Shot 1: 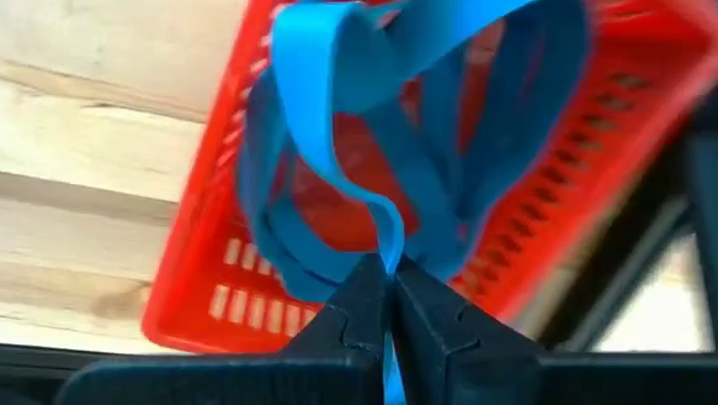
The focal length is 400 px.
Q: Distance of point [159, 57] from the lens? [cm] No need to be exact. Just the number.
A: 14
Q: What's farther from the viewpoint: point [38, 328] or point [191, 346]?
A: point [38, 328]
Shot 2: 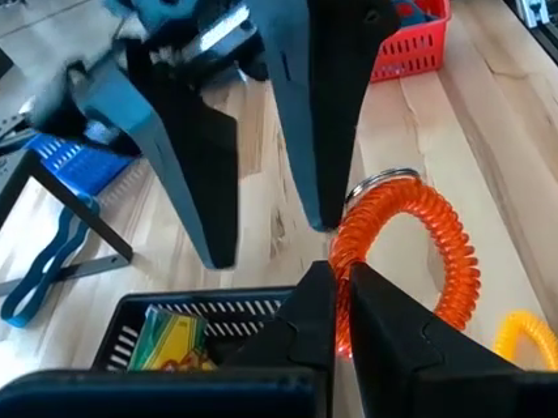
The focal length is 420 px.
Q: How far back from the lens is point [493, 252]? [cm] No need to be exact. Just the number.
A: 28
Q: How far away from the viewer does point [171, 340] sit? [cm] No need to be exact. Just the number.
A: 26
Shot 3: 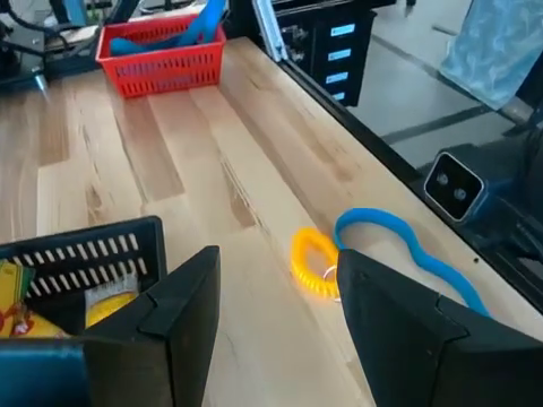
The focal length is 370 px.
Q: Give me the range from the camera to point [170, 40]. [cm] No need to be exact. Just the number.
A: 49
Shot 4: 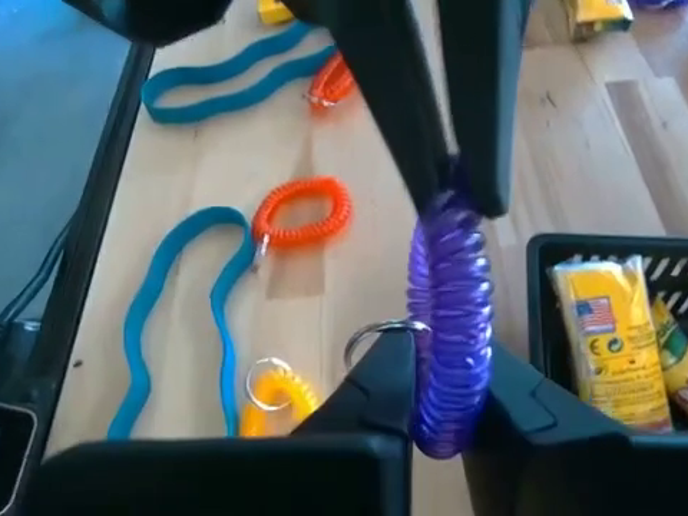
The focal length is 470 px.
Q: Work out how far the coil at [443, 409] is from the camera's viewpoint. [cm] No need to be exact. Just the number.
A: 7
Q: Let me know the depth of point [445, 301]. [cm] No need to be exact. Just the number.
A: 7
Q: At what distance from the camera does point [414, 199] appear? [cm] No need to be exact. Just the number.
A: 7
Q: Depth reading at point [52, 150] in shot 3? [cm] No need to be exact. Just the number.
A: 38
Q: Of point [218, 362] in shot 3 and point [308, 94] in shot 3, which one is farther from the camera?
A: point [308, 94] in shot 3
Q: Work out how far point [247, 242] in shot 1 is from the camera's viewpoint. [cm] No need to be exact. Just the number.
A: 16
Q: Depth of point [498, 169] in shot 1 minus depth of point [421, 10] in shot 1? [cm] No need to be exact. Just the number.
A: 5
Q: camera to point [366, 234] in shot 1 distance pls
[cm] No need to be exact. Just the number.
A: 17
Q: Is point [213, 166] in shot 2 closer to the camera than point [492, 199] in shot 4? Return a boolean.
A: false
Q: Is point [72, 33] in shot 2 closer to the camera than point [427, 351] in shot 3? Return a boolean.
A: false
